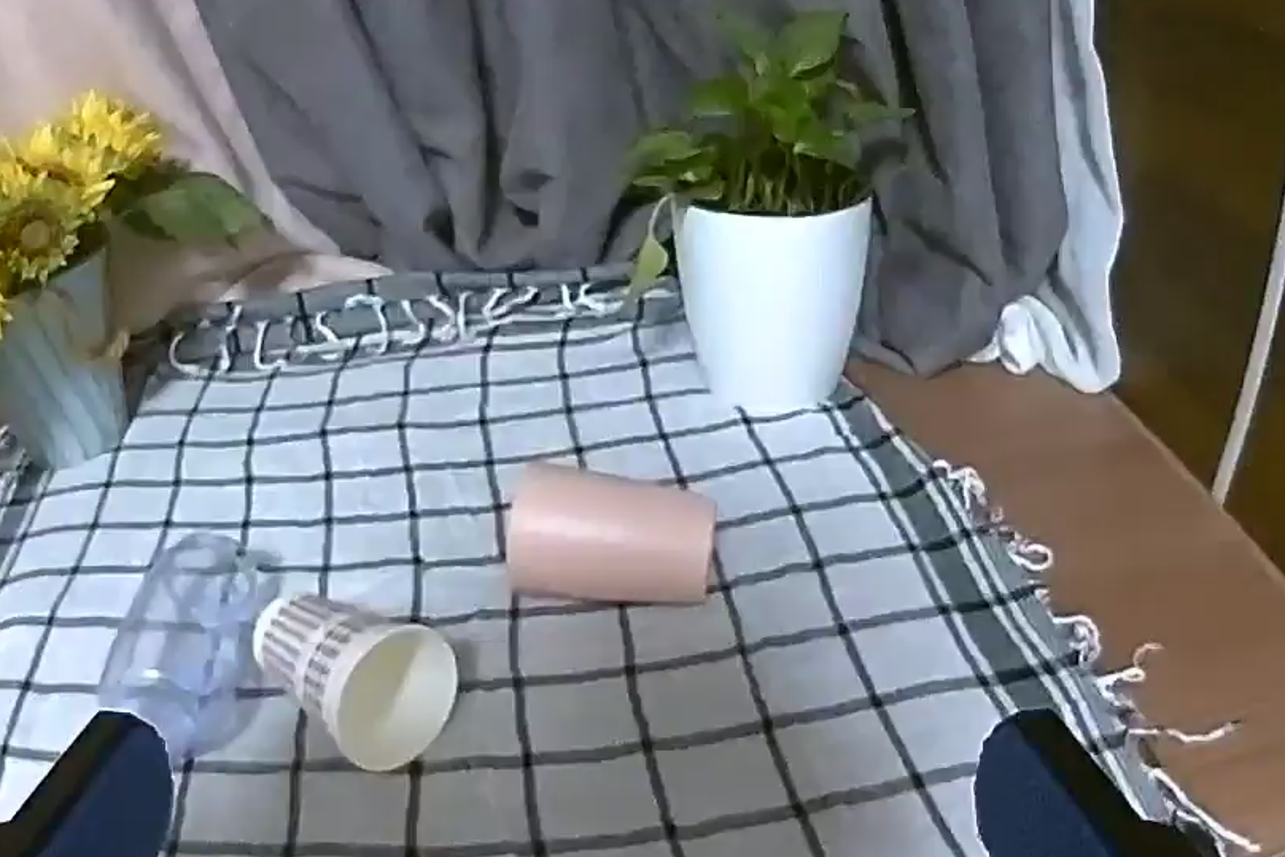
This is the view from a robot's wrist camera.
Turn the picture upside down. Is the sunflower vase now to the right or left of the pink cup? right
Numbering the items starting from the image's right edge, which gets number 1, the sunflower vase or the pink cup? the pink cup
